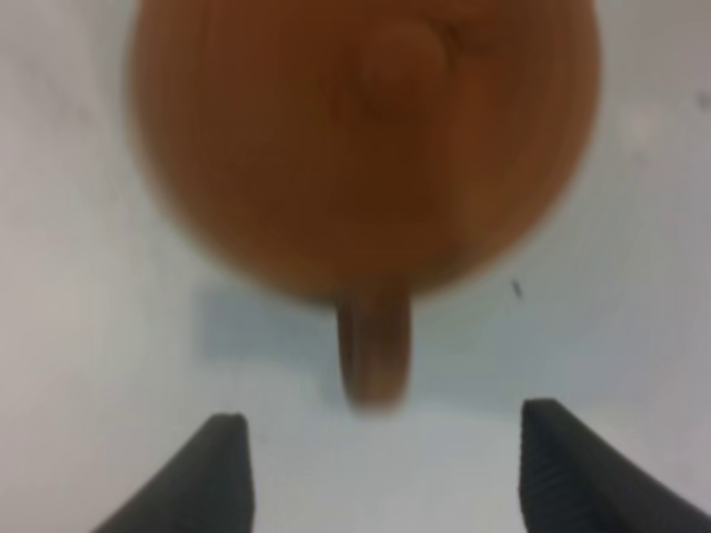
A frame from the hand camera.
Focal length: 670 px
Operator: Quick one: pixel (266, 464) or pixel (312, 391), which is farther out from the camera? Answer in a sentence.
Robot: Pixel (312, 391) is further.
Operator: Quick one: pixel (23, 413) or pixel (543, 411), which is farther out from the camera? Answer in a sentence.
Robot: Pixel (23, 413) is further.
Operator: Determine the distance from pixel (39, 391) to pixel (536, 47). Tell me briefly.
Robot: Best guess: 16.1 centimeters.
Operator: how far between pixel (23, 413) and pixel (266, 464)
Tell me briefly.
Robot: About 11.3 centimeters, straight-line.
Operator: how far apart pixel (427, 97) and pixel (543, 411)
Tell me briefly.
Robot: Approximately 9.7 centimeters.
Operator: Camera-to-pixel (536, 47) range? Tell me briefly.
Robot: Around 17.9 centimeters.
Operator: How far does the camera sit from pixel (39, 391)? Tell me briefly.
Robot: Roughly 18.5 centimeters from the viewpoint.
